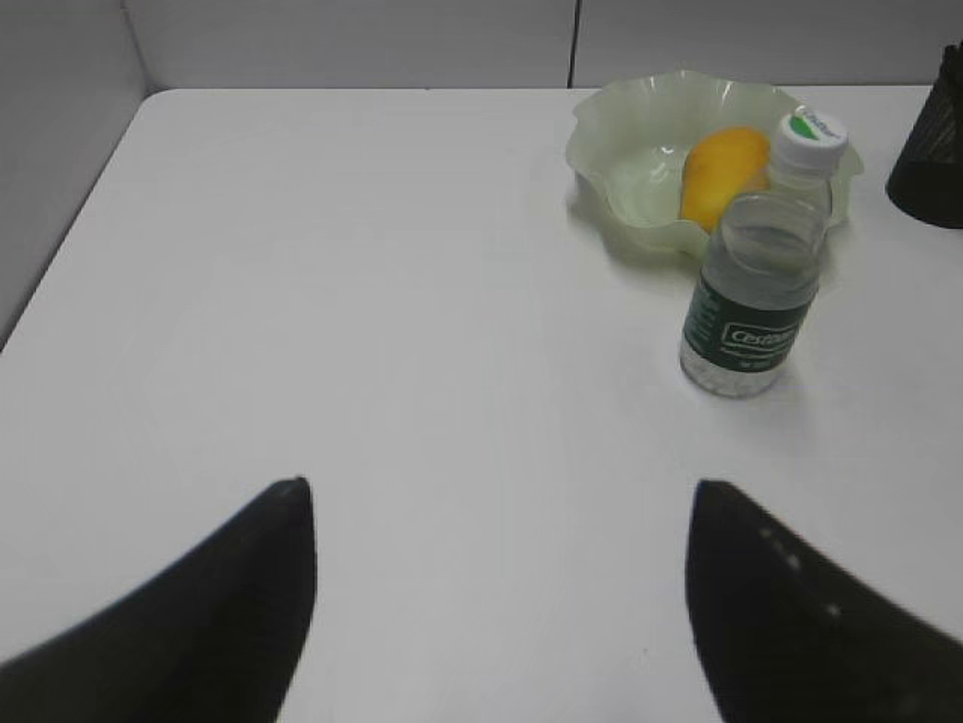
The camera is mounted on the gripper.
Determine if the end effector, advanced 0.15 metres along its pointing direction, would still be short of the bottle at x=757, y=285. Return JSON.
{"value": true}
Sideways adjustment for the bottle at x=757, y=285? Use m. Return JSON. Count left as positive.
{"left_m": -0.138}
